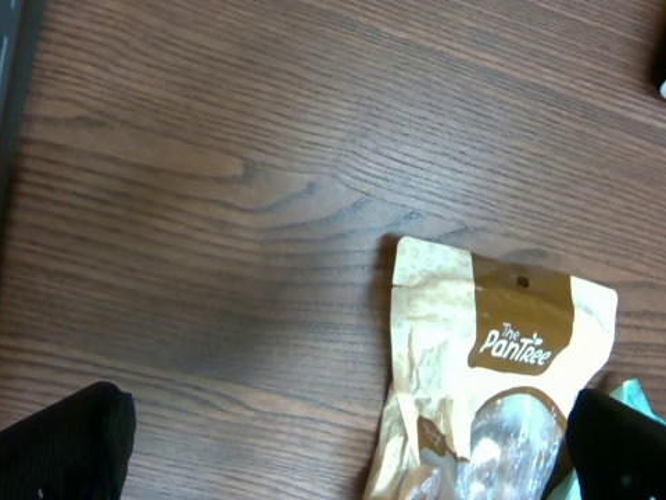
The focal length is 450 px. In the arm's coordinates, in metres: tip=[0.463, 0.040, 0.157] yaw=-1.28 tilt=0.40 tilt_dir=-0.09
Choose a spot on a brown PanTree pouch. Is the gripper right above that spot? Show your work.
Brown PanTree pouch: at (504, 325)
Where the gripper would land: (298, 285)
Error right in the picture ≈ 0.105 m
Error up in the picture ≈ -0.017 m
Picture right, in the arm's axes = (cos(yaw), sin(yaw)) = (cos(-1.28), sin(-1.28)) = (0.287, -0.958)
Picture up, in the arm's axes = (-sin(yaw), cos(yaw)) = (0.958, 0.287)
Move = error right × picture right + error up × picture up = 0.105 × (0.287, -0.958) + (-0.017) × (0.958, 0.287) = (0.014, -0.105) m
Goal = tip + move = (0.463, 0.040) + (0.014, -0.105) = (0.477, -0.065) m
Length of the move = √(0.014² + (-0.105)²) = 0.106 m
Lined up (within 0.02 m)? 0.106 ≥ 0.02, so no
